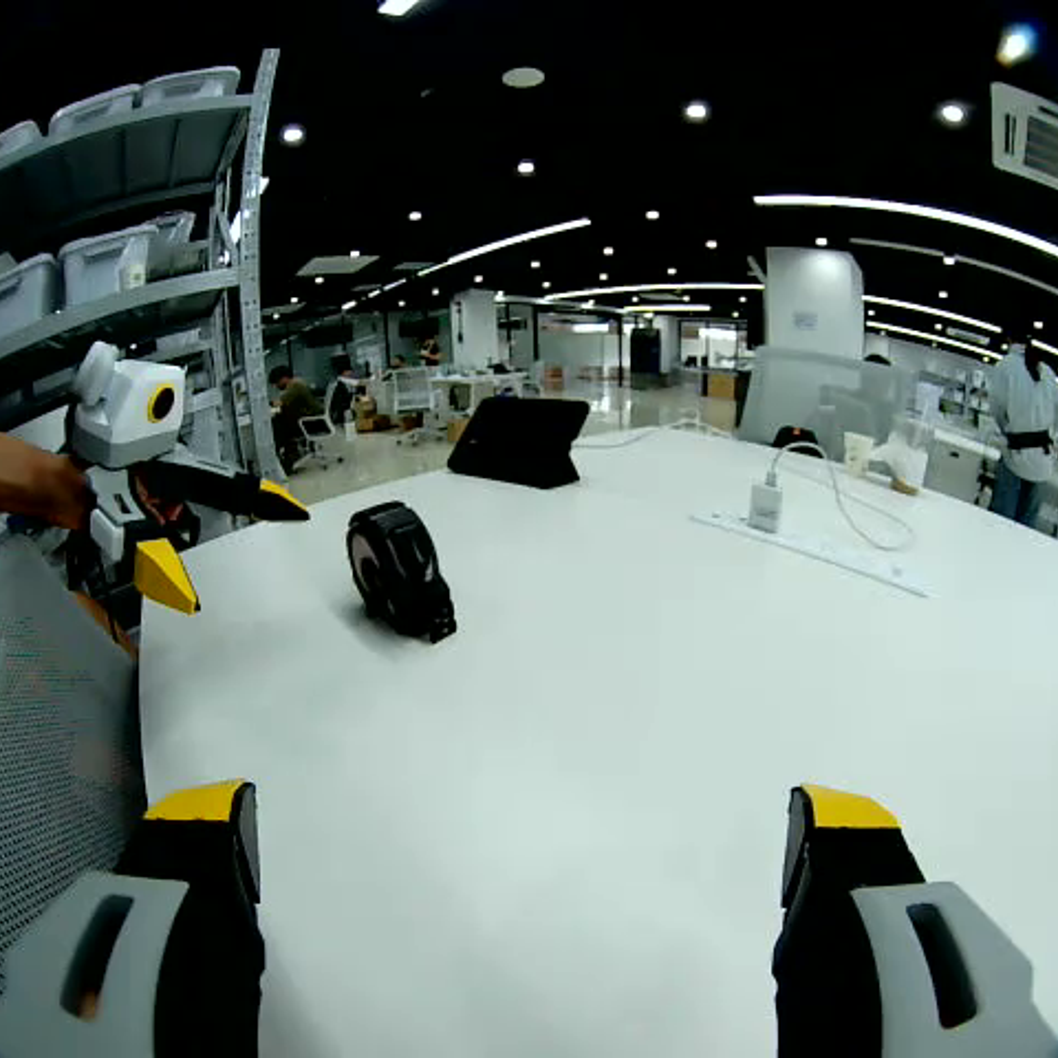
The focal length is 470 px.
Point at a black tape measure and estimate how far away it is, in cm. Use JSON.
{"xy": [397, 578], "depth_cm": 31.7}
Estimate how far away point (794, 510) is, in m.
0.554
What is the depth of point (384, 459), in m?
3.970
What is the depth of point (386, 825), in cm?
18.5
